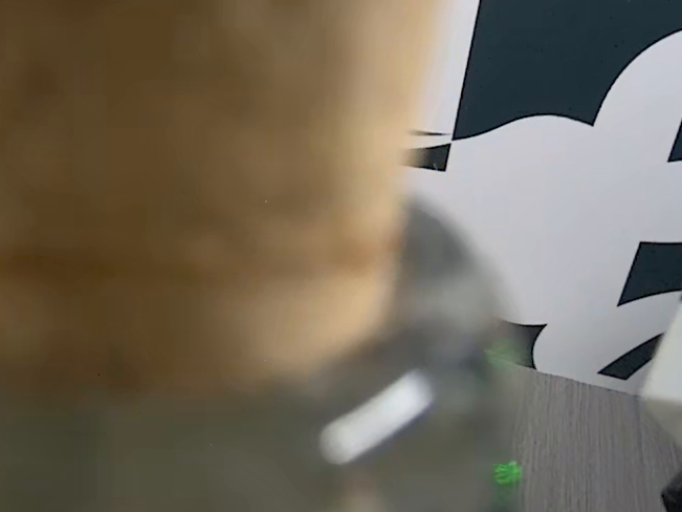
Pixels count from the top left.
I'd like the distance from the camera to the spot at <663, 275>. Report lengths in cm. ~69.0 cm
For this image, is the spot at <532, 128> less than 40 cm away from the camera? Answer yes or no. no
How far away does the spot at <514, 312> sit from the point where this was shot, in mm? ~732 mm
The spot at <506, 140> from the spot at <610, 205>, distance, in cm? ~9.8 cm
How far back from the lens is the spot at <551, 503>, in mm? ~526 mm
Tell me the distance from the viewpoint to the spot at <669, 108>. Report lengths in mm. ~644 mm
